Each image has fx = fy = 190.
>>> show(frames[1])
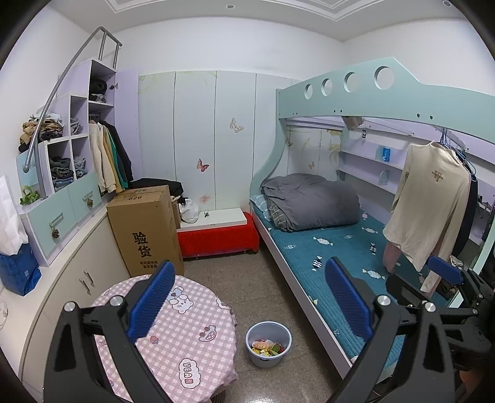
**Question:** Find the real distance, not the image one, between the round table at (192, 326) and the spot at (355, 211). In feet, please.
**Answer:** 5.4

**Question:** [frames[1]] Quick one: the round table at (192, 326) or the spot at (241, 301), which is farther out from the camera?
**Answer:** spot at (241, 301)

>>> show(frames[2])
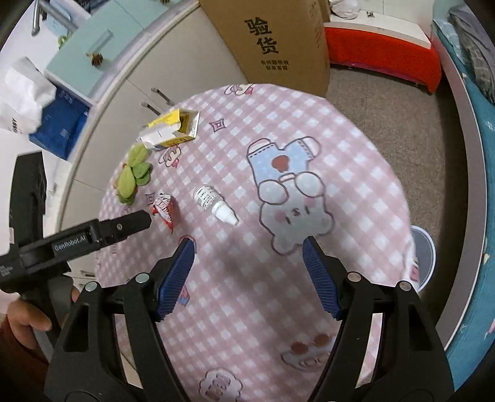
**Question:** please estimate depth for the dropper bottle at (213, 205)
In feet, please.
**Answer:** 0.7

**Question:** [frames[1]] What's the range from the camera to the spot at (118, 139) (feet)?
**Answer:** 4.4

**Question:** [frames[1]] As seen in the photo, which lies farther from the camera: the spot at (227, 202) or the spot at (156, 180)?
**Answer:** spot at (227, 202)

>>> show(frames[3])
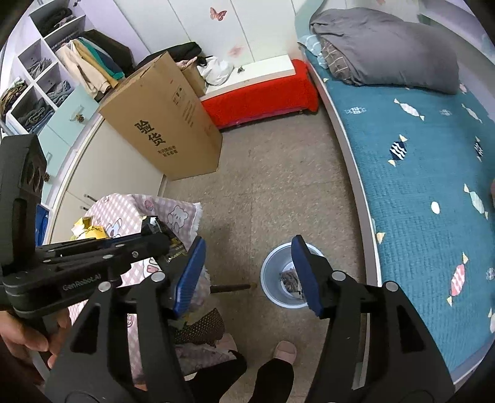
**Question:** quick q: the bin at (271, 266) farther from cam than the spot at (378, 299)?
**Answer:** Yes.

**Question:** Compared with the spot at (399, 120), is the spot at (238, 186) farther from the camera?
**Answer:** Yes.

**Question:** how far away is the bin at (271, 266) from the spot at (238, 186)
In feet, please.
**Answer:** 2.0

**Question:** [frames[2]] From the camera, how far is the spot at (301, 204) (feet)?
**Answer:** 0.6

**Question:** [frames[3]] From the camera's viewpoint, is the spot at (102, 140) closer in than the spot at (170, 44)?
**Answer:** Yes.

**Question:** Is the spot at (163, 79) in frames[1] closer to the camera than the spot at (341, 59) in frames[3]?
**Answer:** No.

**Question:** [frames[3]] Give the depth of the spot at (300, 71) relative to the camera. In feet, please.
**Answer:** 3.5

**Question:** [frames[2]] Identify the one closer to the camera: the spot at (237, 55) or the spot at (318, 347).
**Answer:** spot at (318, 347)

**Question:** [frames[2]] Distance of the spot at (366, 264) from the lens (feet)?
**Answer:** 0.5

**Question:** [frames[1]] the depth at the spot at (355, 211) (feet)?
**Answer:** 5.2

